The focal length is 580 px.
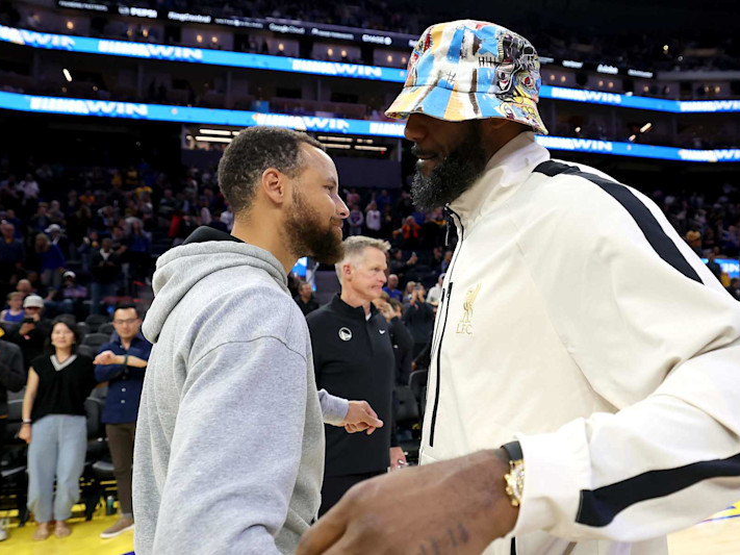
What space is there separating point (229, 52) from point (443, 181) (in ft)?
80.9

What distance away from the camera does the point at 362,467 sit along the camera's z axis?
11.6 ft

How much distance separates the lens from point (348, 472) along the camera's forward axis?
3.49 meters

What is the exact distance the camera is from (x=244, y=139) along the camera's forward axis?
179 centimetres

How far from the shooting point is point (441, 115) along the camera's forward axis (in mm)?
1155

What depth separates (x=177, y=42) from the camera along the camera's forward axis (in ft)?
80.2

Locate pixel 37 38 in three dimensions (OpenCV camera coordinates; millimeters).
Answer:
(-12017, -8666, 21277)

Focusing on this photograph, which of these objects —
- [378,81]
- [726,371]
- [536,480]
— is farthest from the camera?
[378,81]

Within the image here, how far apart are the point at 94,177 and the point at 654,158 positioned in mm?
25098

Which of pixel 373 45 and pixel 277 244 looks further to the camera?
pixel 373 45

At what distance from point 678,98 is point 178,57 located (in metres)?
24.1

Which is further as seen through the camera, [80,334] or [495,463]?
[80,334]

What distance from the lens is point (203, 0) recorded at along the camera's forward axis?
1056 inches

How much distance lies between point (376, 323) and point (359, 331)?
0.26 metres

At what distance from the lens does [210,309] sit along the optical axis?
1.26 meters

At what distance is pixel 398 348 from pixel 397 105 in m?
4.72

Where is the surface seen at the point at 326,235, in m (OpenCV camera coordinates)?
(-0.14, -0.13, 1.81)

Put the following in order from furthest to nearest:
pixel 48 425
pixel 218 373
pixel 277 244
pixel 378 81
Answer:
pixel 378 81 > pixel 48 425 > pixel 277 244 > pixel 218 373

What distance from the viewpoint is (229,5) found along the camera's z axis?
2719 cm

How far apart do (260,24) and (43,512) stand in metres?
23.4

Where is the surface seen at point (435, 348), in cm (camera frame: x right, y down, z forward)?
(14, 15, 127)

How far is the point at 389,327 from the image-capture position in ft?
19.1

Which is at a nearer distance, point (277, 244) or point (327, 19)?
point (277, 244)
